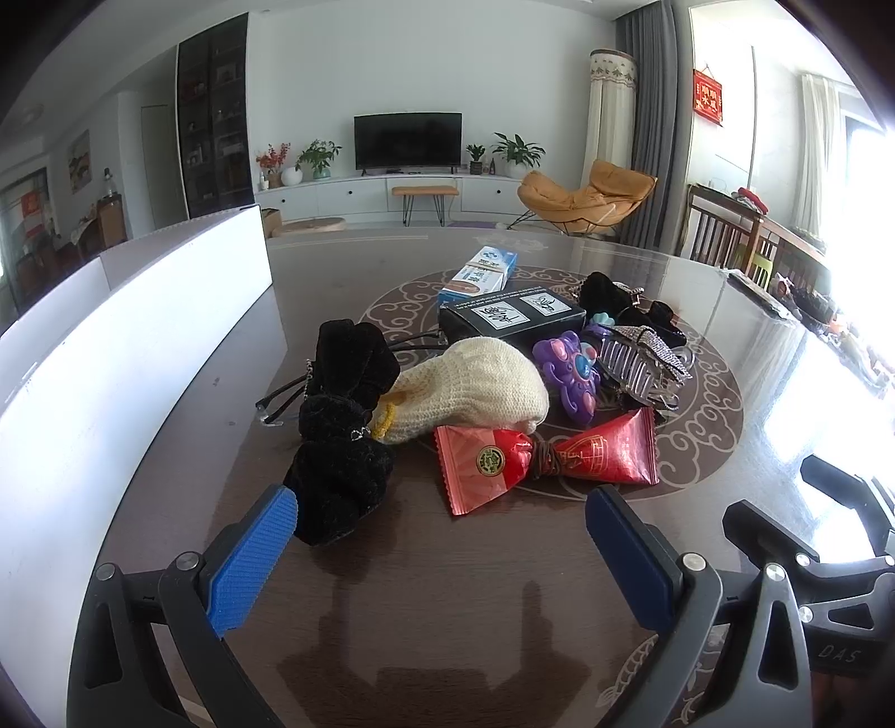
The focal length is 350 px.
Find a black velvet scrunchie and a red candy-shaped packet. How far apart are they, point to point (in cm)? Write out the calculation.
Black velvet scrunchie: at (342, 426), depth ~ 14.5 cm
Red candy-shaped packet: at (543, 457), depth ~ 16.1 cm
Offset across the image ~ 9.5 cm
Depth offset = 16.1 - 14.5 = 1.6 cm
Total distance = sqrt(offset across the image**2 + depth offset**2) = sqrt(9.5**2 + 1.6**2) = 9.6 cm
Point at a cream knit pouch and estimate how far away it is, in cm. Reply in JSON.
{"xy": [476, 390], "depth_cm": 16.5}
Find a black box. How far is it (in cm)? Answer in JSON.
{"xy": [512, 317], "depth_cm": 23.3}
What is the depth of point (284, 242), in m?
0.521
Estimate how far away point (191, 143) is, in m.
1.956
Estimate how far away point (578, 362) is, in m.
0.200
